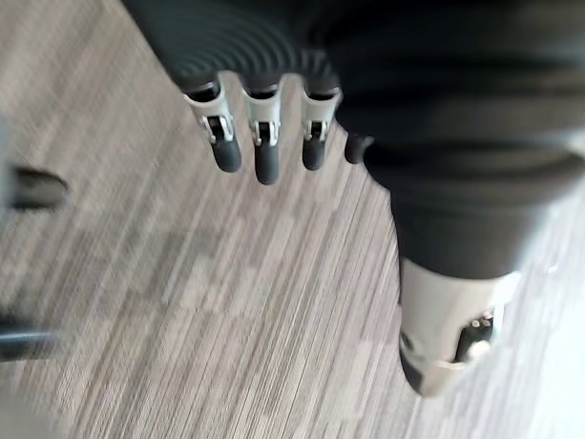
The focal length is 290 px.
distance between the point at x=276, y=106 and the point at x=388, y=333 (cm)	87
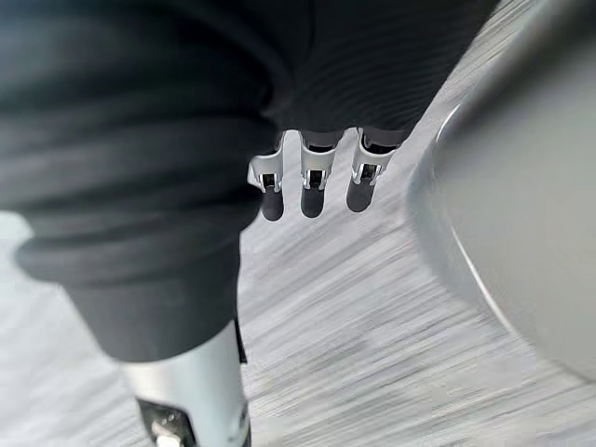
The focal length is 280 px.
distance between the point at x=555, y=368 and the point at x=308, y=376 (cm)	43
